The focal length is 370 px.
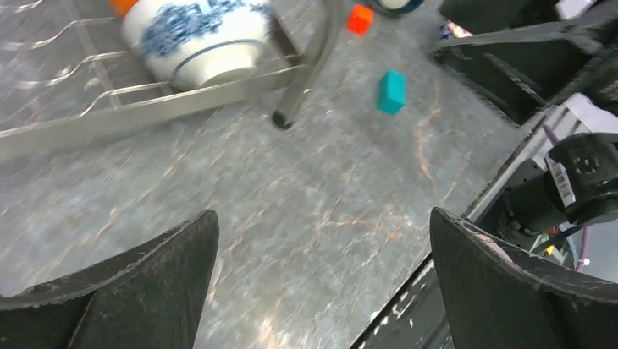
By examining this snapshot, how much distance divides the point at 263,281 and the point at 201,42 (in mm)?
196

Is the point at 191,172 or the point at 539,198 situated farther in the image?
the point at 539,198

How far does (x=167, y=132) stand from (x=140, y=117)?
0.062 m

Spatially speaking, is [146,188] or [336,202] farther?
[336,202]

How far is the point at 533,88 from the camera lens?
0.226 m

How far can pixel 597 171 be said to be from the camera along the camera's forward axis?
1.116 feet

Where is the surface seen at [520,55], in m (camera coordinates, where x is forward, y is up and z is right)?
(0.218, 0.074, 0.131)

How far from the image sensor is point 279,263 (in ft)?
1.068

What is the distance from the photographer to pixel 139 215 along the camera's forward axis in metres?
0.304

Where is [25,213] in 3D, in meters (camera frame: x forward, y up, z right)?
(0.277, -0.029, -0.208)

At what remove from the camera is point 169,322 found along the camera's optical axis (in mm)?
105

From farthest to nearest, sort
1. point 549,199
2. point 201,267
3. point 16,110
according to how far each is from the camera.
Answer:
point 549,199
point 16,110
point 201,267

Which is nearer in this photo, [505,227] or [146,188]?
[146,188]

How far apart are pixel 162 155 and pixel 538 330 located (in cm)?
32.0

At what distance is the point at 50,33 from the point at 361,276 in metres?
0.369

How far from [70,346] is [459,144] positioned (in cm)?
48.7

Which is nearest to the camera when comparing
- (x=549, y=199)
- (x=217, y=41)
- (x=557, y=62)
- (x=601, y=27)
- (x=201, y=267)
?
(x=201, y=267)

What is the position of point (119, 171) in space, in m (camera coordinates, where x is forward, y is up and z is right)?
(0.313, 0.002, -0.158)

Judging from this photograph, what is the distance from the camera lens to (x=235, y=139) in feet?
1.201

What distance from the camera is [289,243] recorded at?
33.7 cm

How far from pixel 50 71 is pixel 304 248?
0.275 meters

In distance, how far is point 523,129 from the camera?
552mm

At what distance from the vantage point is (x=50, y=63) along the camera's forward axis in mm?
334
